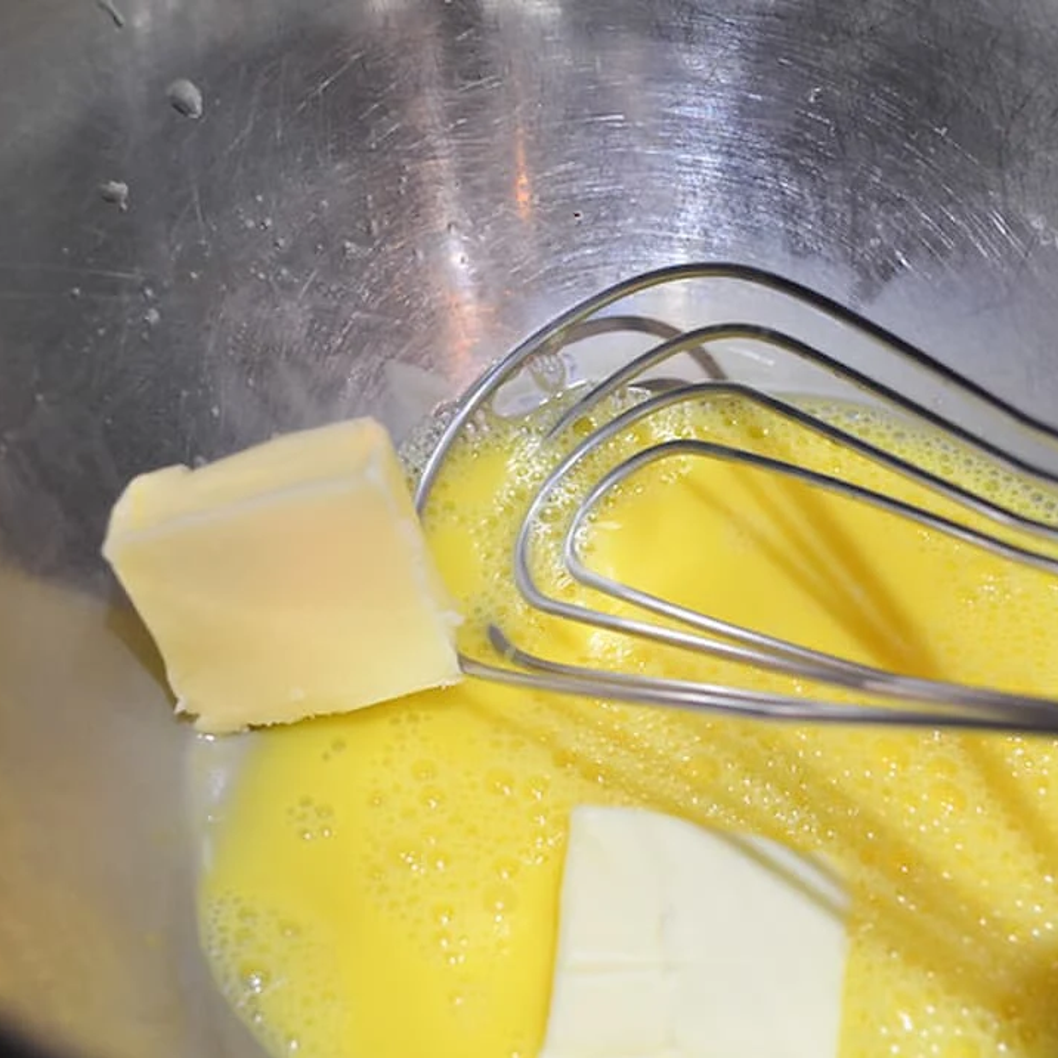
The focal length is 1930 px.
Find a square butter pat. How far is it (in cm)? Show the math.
Position in the image: (287, 579)
Edge pixels: (105, 544), (457, 618)
Apparent size = √((457 - 105)² + (618 - 544)²) = 360 px
Physical size ≈ 4.1 cm
Depth = focal length · physical size / apparent size = 1930 · 4.1 / 360 = 22.0 cm
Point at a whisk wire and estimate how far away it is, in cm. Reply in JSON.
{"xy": [884, 698], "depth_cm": 22.4}
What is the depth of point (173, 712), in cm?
24.1
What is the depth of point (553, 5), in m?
0.265
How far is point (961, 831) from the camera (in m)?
0.236
